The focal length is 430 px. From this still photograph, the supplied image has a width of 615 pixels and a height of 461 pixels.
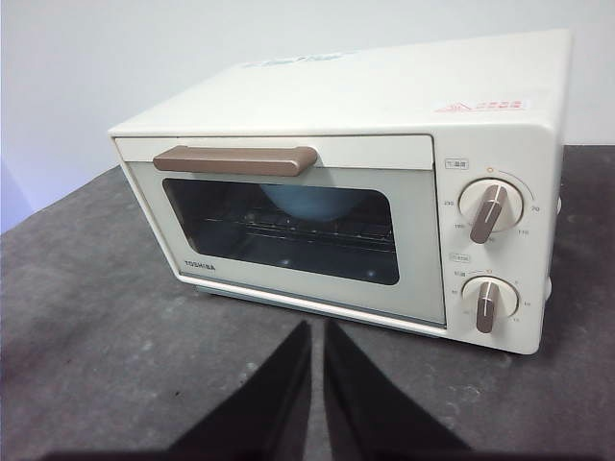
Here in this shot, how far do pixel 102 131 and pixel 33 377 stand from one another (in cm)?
66.3

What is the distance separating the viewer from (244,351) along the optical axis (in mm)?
410

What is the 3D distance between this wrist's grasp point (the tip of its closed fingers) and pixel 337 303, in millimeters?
267

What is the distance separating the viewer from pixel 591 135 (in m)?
0.606

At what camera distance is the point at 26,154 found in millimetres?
1108

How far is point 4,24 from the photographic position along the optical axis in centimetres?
89.5

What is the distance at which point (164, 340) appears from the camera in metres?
0.443

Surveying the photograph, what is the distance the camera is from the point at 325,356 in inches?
4.04

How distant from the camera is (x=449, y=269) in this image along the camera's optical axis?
0.304 meters

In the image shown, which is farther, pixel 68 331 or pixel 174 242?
pixel 68 331

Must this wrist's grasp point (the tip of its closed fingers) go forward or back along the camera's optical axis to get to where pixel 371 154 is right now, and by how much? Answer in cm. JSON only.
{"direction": "forward", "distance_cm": 15.7}

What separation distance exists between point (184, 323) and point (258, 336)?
0.299 feet

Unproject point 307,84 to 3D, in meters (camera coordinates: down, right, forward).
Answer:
(-0.127, -0.007, 0.381)

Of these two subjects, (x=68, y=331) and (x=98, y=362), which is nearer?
(x=98, y=362)

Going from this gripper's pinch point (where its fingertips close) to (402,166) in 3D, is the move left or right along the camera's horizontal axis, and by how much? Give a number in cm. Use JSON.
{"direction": "right", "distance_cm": 5.4}

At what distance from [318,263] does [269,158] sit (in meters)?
0.115

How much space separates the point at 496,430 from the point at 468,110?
8.57 inches

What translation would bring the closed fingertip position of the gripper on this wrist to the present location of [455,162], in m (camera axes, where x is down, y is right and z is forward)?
(-0.069, 0.082, 0.134)

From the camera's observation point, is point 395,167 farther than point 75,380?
No

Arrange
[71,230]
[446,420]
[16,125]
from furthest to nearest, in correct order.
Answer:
[16,125], [71,230], [446,420]

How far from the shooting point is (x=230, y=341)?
42.4 cm

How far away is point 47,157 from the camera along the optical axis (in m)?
1.079

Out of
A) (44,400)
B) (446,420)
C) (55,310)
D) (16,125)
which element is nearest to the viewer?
(446,420)

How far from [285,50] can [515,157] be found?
55.3 centimetres

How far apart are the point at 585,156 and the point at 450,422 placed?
17.90 inches

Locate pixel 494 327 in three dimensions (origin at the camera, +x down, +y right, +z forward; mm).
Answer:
(71, 129, 314)

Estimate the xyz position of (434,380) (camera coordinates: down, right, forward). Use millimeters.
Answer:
(120, 95, 344)
